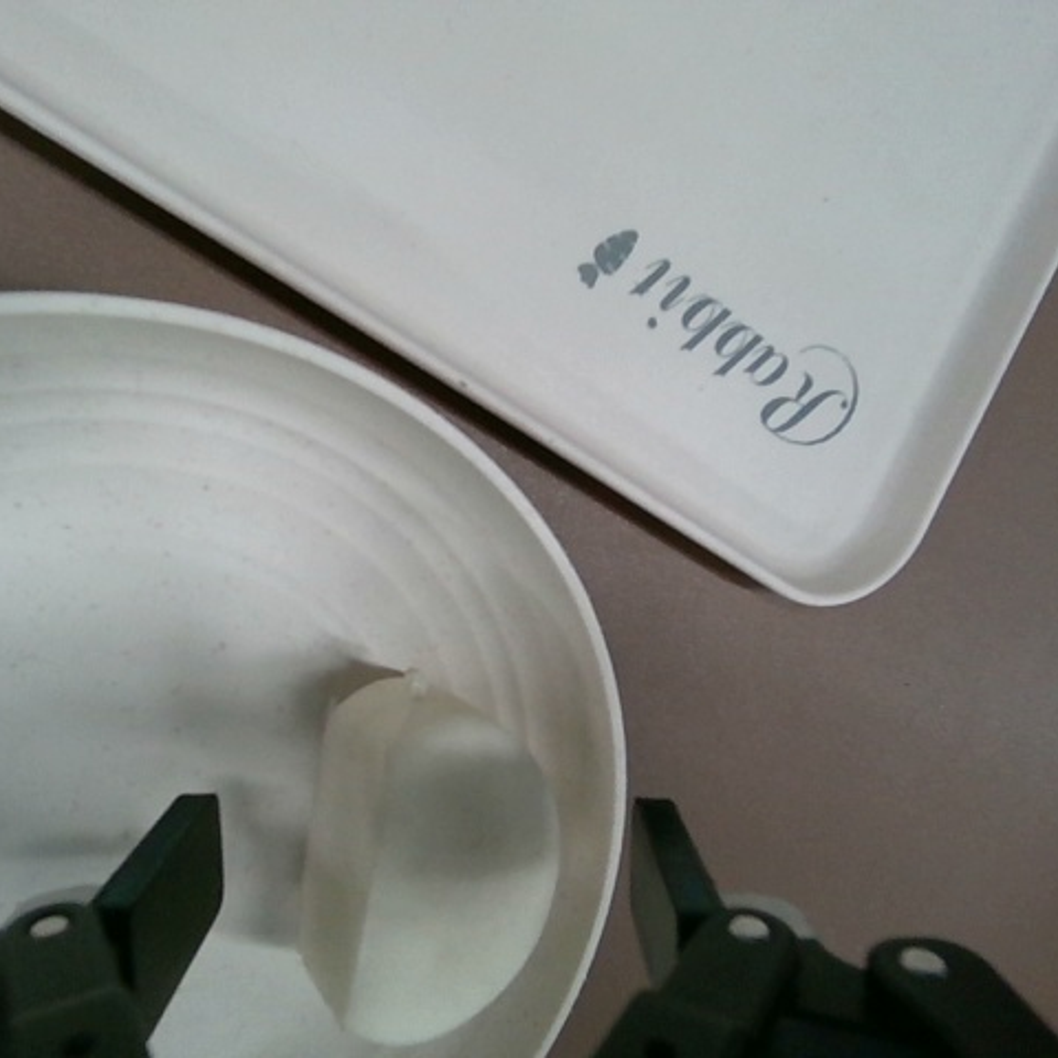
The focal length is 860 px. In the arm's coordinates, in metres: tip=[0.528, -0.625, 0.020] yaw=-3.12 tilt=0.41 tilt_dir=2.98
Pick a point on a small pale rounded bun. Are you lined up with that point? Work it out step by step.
Small pale rounded bun: pixel (426, 869)
Where the gripper would land: (424, 861)
Gap right in the image ≈ -0.005 m
Gap up in the image ≈ 0.008 m
Image right, in the arm's axes = (cos(yaw), sin(yaw)) = (cos(-3.12), sin(-3.12)) = (-1.000, -0.022)
Image up, in the arm's axes = (-sin(yaw), cos(yaw)) = (0.022, -1.000)
Move = gap right × image right + gap up × image up = -0.005 × (-1.000, -0.022) + 0.008 × (0.022, -1.000) = (0.005, -0.008) m
New position = tip + move = (0.528, -0.625) + (0.005, -0.008) = (0.533, -0.633) m
Distance to move = √(0.005² + (-0.008)²) = 0.009 m
Lined up (within 0.02 m)? 0.009 < 0.02, so yes
